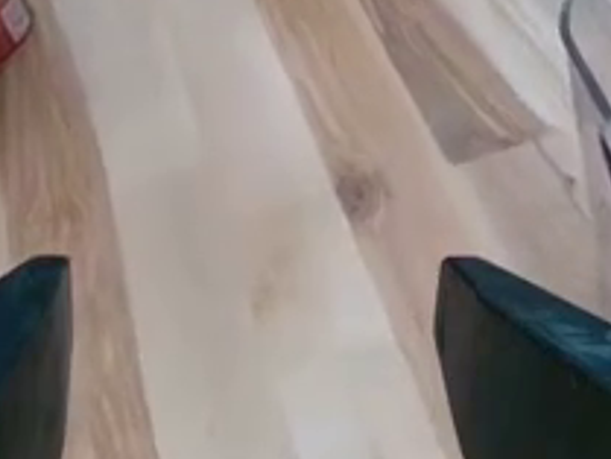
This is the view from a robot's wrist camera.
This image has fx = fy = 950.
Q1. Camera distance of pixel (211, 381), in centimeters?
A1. approximately 33.1 centimetres

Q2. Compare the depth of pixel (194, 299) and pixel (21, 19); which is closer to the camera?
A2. pixel (194, 299)

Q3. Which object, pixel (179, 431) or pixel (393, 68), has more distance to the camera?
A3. pixel (393, 68)

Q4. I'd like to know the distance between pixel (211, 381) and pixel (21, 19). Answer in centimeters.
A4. approximately 23.3 centimetres

